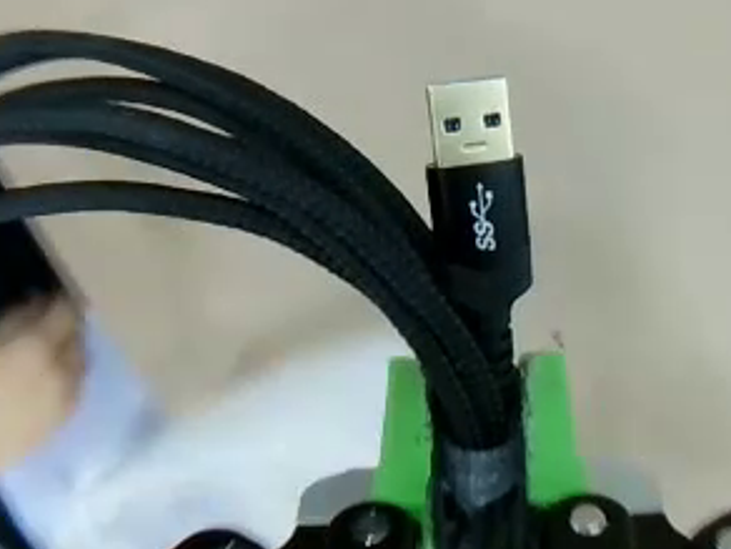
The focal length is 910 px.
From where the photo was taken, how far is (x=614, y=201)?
1.162 ft

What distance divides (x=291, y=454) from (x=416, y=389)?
0.668 feet

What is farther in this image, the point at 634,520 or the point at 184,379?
the point at 184,379

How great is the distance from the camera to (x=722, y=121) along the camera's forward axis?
1.050 ft

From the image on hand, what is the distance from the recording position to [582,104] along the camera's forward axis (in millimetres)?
338

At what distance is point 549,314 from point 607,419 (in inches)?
2.47

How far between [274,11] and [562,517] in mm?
298

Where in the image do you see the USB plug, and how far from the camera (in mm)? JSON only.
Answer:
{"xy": [474, 179], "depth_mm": 132}

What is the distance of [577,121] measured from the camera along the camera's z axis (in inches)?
13.50

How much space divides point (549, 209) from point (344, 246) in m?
0.245

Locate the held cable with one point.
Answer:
[324, 189]

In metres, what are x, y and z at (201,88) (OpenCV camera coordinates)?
(-0.026, -0.029, 0.139)

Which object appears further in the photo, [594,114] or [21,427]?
[21,427]

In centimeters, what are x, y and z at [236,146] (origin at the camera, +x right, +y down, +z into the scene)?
(-2.0, -1.9, 13.5)

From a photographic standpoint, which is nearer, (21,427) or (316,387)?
(316,387)

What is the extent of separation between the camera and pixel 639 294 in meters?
0.371

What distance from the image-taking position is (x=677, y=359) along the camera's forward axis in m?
0.381

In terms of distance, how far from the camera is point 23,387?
60.4 centimetres

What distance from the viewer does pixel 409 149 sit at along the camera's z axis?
37.7 cm
